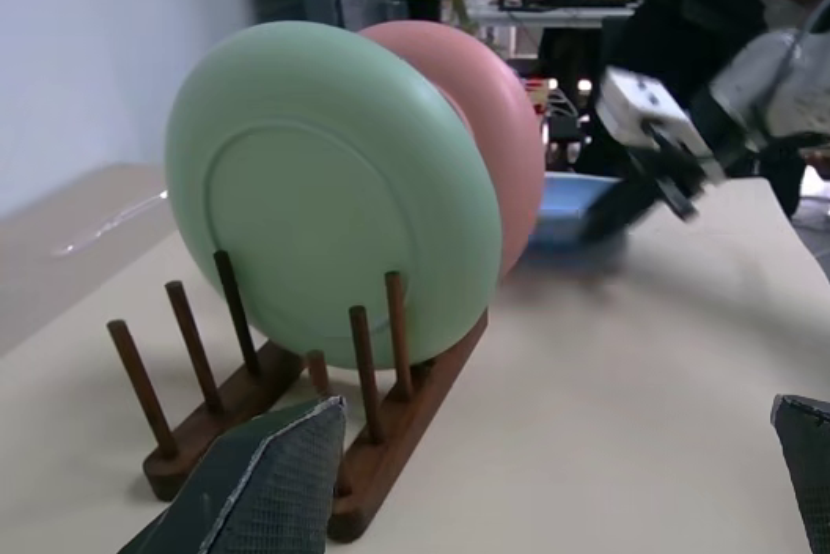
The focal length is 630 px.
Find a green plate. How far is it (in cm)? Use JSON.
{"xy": [319, 162], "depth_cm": 28.8}
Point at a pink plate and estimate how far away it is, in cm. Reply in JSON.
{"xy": [473, 77], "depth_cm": 35.8}
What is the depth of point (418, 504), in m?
0.306
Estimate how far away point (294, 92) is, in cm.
27.2
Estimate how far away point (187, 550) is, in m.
0.061
